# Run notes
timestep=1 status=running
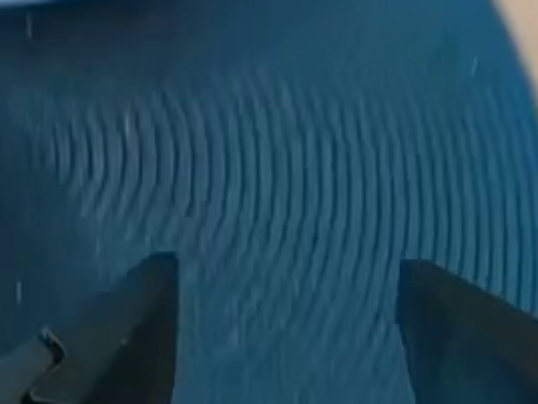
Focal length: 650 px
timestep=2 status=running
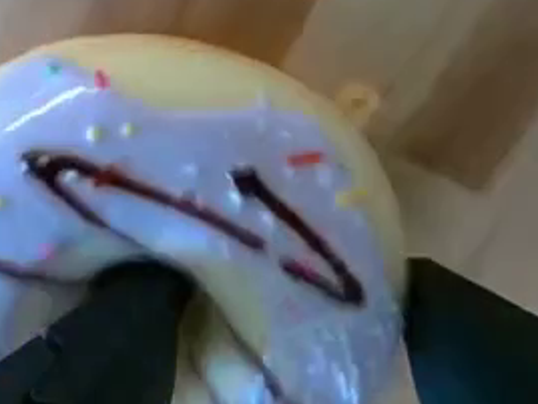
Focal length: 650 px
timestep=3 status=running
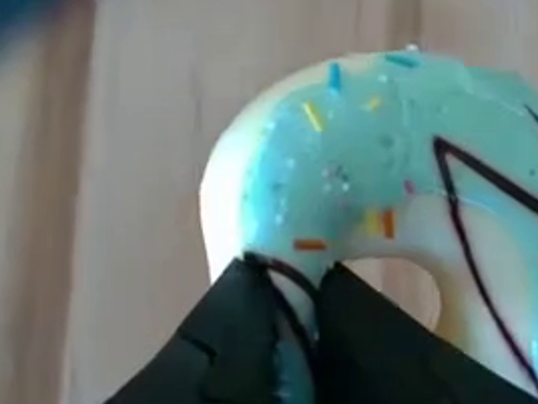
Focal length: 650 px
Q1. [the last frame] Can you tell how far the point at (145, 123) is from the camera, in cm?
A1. 18.6 cm.

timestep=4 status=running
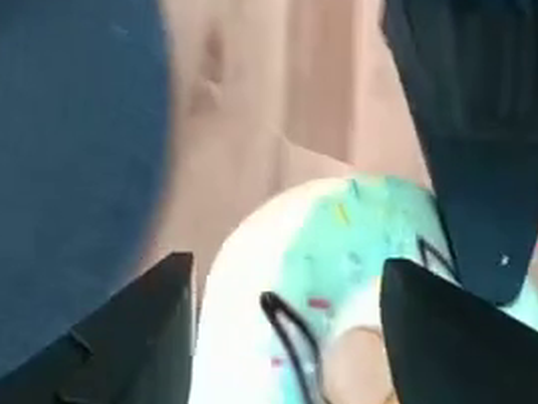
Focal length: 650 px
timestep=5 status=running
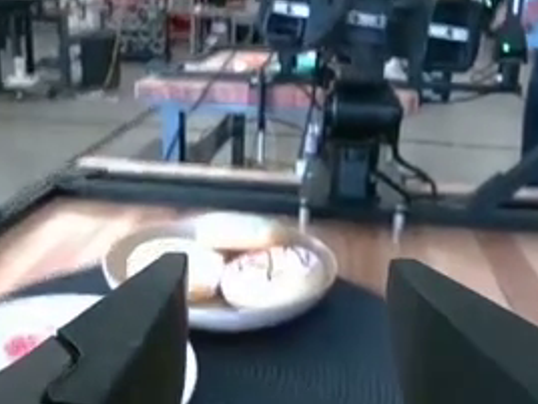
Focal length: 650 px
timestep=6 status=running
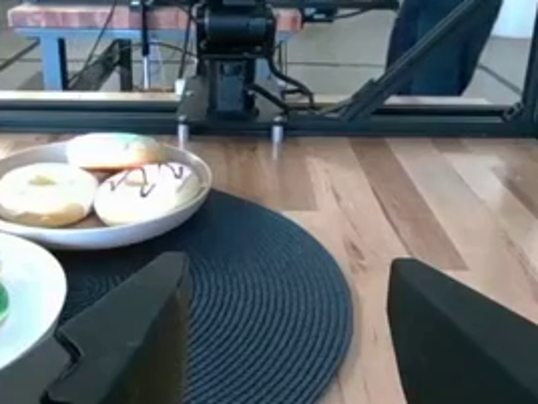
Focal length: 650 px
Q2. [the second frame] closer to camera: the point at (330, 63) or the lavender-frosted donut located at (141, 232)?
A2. I'd say the lavender-frosted donut located at (141, 232).

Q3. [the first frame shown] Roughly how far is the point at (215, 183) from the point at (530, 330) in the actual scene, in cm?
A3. Around 13.8 cm.

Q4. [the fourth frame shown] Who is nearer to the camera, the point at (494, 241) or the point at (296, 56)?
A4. That's the point at (494, 241).

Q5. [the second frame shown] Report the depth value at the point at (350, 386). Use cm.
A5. 9.6 cm.

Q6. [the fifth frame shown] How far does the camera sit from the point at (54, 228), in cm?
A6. It's about 70.5 cm away.

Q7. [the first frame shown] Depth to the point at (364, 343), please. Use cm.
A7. It's 20.3 cm away.

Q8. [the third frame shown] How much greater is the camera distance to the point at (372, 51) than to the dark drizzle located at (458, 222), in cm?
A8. Around 9.0 cm, I think.

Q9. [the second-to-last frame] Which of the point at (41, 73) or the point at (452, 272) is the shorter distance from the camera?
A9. Pretty sure it's the point at (452, 272).

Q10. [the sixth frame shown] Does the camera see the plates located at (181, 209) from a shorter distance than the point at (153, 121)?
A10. yes

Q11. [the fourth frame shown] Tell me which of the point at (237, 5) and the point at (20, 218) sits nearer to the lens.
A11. The point at (20, 218) is the nearer one.

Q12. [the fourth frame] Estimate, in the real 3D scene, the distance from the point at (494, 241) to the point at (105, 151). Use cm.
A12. Just about 16.5 cm.

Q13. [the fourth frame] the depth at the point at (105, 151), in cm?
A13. About 25.8 cm from the camera.

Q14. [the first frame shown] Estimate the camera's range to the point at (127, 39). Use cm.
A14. It's about 21.4 cm away.

